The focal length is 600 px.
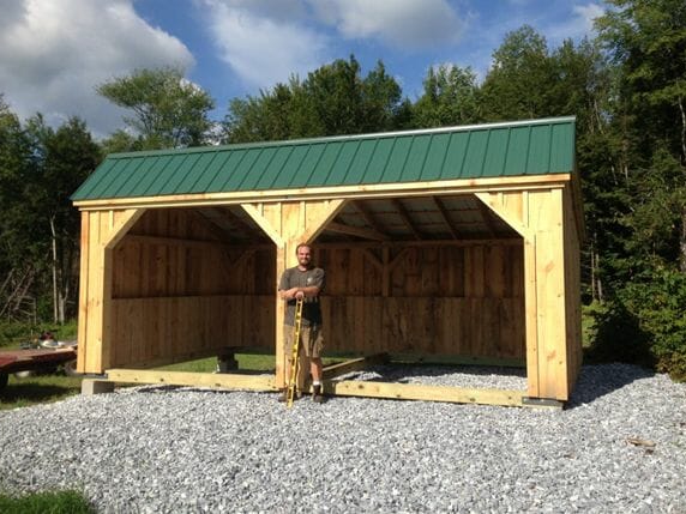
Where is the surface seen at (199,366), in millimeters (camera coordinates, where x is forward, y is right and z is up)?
(12988, -3114, -2370)

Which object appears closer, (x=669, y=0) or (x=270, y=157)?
(x=270, y=157)

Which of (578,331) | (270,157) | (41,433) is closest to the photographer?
(41,433)

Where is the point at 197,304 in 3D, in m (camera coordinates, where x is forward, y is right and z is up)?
(11.15, -2.72, -0.89)

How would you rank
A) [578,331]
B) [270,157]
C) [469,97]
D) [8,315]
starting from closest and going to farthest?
[270,157] < [578,331] < [8,315] < [469,97]

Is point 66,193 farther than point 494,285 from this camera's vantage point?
Yes

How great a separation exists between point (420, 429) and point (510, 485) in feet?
5.11

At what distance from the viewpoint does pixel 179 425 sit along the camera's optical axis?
20.1 feet

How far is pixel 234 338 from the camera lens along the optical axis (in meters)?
12.2

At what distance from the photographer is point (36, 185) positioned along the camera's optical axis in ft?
76.7

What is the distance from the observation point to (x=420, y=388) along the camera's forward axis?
23.4ft

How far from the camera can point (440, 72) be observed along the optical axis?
120 ft

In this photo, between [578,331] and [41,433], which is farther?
[578,331]

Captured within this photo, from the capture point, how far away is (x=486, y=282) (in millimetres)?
11144

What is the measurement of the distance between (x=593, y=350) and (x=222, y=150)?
773 cm

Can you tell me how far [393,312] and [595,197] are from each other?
1564cm

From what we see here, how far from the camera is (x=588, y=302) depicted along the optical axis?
24.8 meters

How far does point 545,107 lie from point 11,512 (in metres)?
29.4

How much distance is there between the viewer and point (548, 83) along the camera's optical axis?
29.8 meters

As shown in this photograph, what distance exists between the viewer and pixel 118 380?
8.20 meters

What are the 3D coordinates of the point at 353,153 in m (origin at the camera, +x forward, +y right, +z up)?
(7.84, 0.13, 1.35)

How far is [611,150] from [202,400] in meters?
21.8

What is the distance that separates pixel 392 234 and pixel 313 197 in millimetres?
4175
